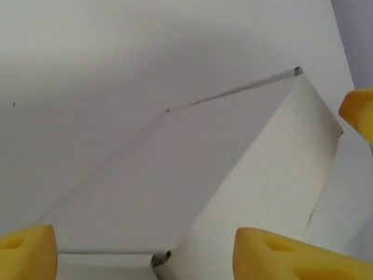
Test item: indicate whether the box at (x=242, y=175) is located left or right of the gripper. Right
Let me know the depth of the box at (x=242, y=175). Around 5.0 inches
